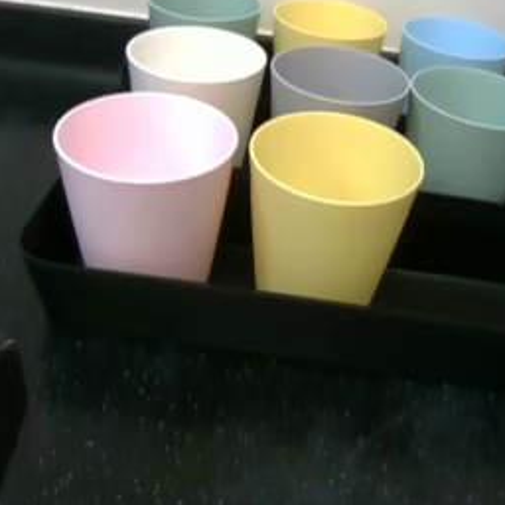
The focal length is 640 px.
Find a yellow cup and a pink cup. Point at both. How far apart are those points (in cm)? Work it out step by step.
Yellow cup: pixel (336, 166), depth ≈ 31.5 cm
Pink cup: pixel (143, 144), depth ≈ 30.9 cm
Offset in the image plane ≈ 9.4 cm
Depth offset = 31.5 - 30.9 = 0.6 cm
Straight-line distance = sqrt(offset in the image plane^2 + depth offset^2) = sqrt(9.4^2 + 0.6^2) = 9.4 cm
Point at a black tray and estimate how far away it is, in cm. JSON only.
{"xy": [486, 296], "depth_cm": 34.8}
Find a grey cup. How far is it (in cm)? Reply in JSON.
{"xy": [340, 79], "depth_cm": 38.7}
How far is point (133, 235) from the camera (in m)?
0.262
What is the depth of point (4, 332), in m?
0.289
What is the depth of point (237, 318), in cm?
27.7
